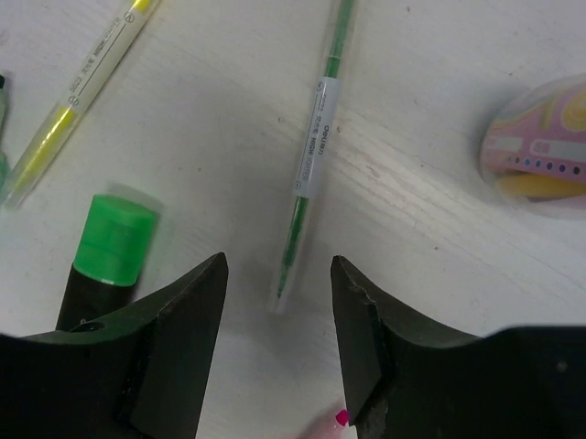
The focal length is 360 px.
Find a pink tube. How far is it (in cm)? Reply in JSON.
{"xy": [541, 146], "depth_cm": 11.0}
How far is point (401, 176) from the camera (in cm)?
15.4
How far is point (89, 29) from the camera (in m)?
0.147
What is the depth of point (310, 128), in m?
0.149
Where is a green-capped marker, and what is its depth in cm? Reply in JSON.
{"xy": [110, 240], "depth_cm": 14.5}
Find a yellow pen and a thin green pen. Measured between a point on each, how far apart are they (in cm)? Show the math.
Yellow pen: pixel (78, 92), depth ≈ 14.9 cm
Thin green pen: pixel (307, 187), depth ≈ 15.4 cm
Difference in the image plane ≈ 10.4 cm
Depth difference = 15.4 - 14.9 = 0.5 cm
Total distance = sqrt(difference in the image plane^2 + depth difference^2) = sqrt(10.4^2 + 0.5^2) = 10.4 cm
